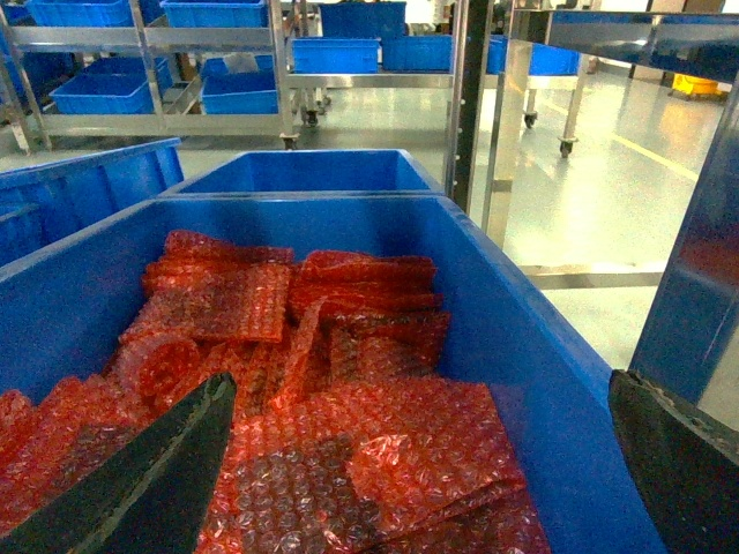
Sideways move to line up with the large blue bin @ <73, 294>, please. I need it in cm. Number only. Count right as positive.

-25.1

Ignoring left-right and up-down, how far ahead of the fingers along the gripper's axis is the large blue bin @ <73, 294> in cm? Number only.

23.1

